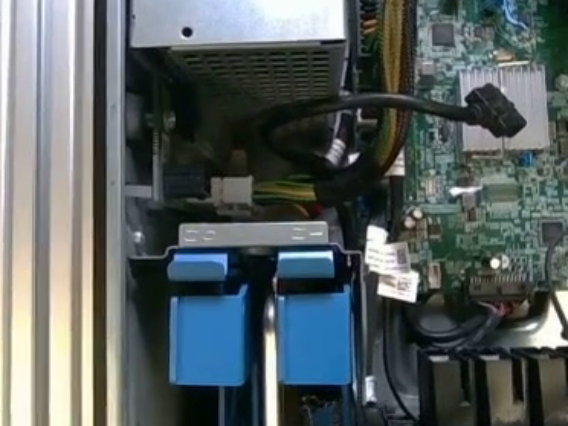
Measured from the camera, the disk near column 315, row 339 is 6.9 inches away.
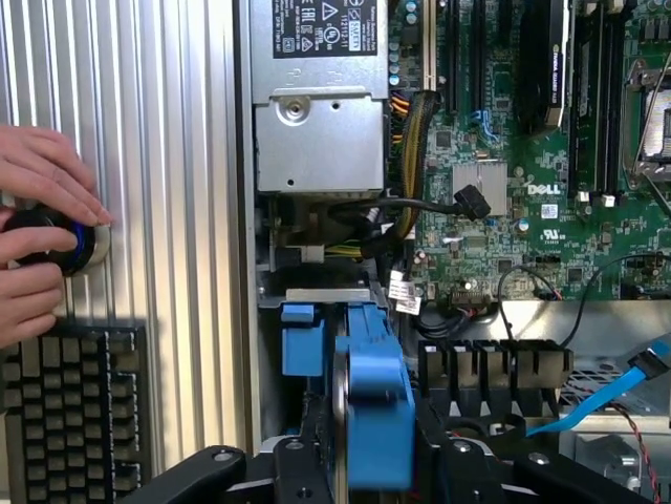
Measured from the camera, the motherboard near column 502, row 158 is 13.4 inches away.
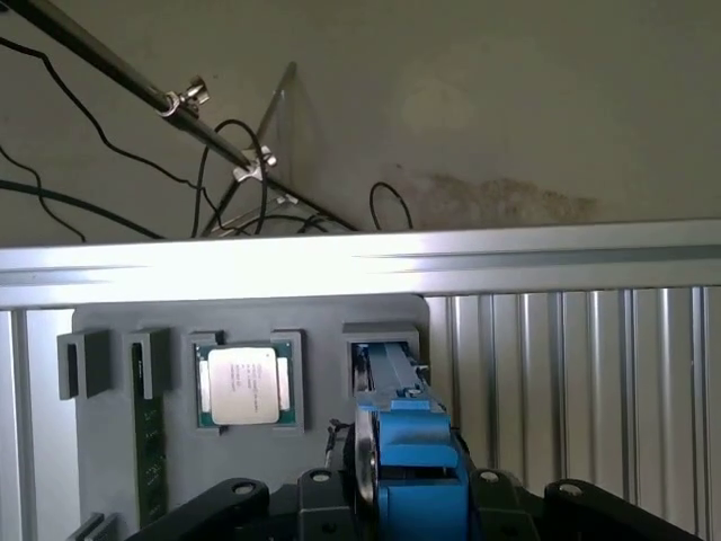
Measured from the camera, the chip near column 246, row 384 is 9.4 inches away.
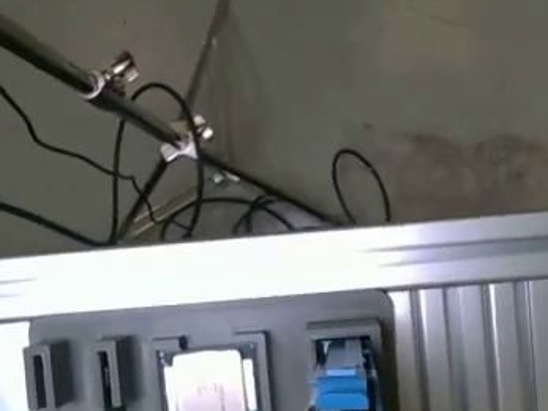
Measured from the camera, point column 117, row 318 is 14.0 inches away.
